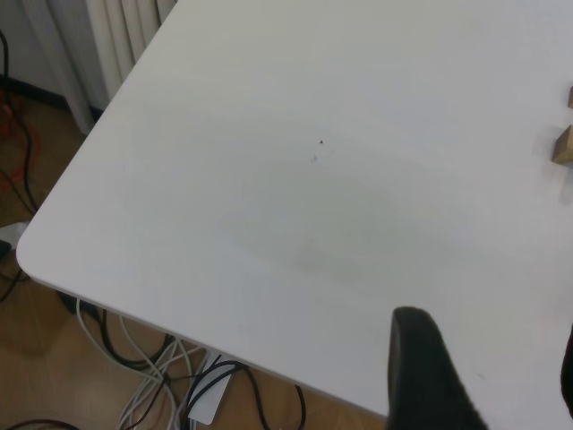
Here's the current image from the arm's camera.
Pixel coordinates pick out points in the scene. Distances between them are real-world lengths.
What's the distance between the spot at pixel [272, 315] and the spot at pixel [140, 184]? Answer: 0.191 meters
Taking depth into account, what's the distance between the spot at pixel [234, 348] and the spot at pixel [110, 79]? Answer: 0.753 meters
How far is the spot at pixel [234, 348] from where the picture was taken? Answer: 0.483 meters
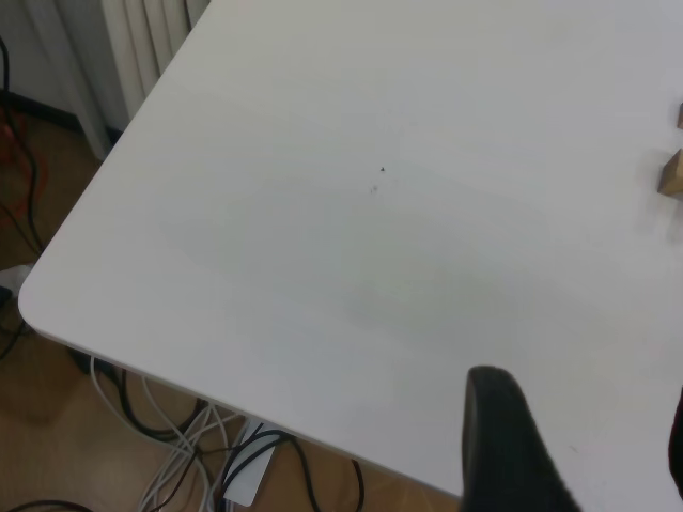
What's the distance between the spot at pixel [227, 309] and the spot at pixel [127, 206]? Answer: 0.129 meters
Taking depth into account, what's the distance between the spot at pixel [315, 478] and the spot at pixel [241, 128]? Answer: 1.077 meters
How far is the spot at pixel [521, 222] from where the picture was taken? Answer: 0.565 meters
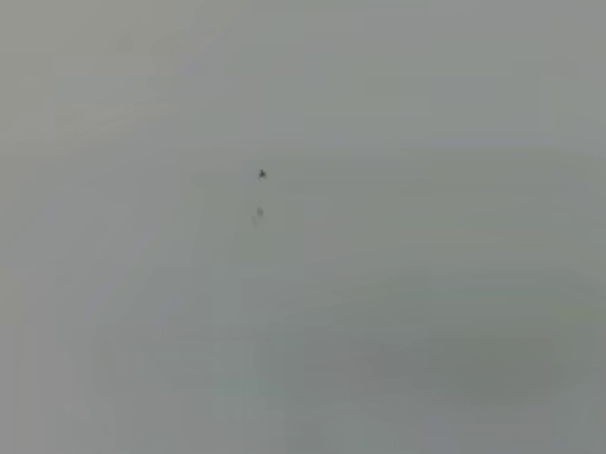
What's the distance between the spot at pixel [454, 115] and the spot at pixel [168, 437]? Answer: 0.207 meters
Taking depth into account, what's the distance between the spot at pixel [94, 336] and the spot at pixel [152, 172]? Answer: 0.089 meters
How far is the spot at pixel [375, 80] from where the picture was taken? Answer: 0.602 meters
